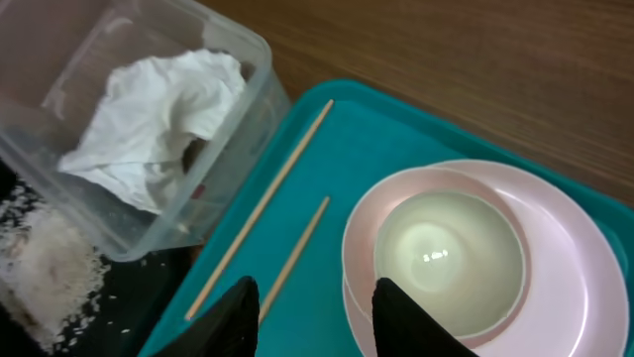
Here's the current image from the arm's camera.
The lateral offset of the pink plate located at (571,322) from the gripper fingertips is 178 millimeters right.
With respect to the gripper tips, the lateral displacement of the pink bowl located at (419,179) is 82 millimeters right.
The pink plate located at (571,322) appears at a camera distance of 221 millimeters.
The forward offset of the pink bowl located at (419,179) from the gripper's fingertips along the gripper's axis is 160 millimeters.
The gripper's vertical error to the pink plate located at (571,322), expressed in its own frame, is 112 millimeters down.
